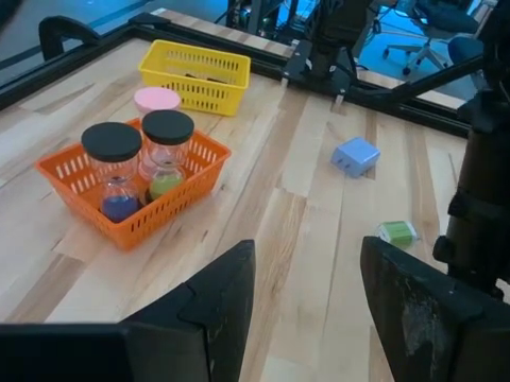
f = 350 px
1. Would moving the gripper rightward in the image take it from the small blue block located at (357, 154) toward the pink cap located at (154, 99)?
no
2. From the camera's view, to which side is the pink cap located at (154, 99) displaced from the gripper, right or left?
left
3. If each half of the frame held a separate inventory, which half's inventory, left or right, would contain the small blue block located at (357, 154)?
right
